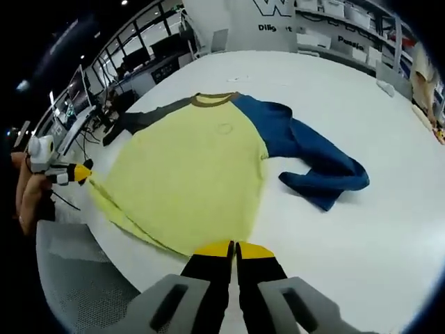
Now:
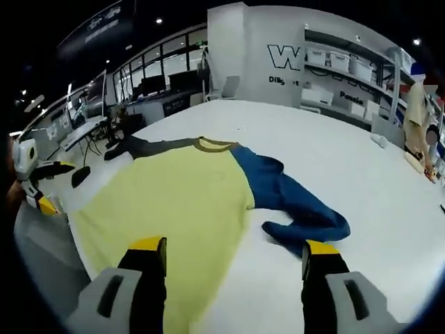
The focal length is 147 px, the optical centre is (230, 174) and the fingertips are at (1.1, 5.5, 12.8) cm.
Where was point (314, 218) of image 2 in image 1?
[332, 166]
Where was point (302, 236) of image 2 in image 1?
[322, 186]
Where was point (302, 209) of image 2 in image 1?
[320, 155]
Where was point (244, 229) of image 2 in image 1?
[262, 181]
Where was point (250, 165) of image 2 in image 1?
[256, 113]
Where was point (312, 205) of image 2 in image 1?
[329, 152]
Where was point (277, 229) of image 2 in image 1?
[295, 180]
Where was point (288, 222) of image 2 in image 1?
[305, 171]
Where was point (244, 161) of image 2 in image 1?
[248, 109]
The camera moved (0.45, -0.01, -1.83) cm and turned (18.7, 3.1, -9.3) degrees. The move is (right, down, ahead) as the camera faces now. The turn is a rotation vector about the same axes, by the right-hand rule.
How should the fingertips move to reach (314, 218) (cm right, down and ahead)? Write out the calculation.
Same point in image 1: (332, 166)
Lens distortion: too large to triangulate
Depth by eye ≈ 19.1 cm
Right of the camera ≈ 12.9 cm
Down from the camera ≈ 6.9 cm
From the fingertips = (right, down, depth) - fingertips = (12.9, 6.9, 19.1) - (1.1, 5.5, 12.8) = (11.8, 1.4, 6.3) cm
Would the fingertips close on that exact spot? no
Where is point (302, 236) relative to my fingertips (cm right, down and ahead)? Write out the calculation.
Same point in image 1: (322, 186)
Lens distortion: too large to triangulate
Depth by eye ≈ 16.8 cm
Right of the camera ≈ 9.6 cm
Down from the camera ≈ 8.4 cm
From the fingertips = (right, down, depth) - fingertips = (9.6, 8.4, 16.8) - (1.1, 5.5, 12.8) = (8.5, 2.9, 4.0) cm
Would the fingertips close on that exact spot? no
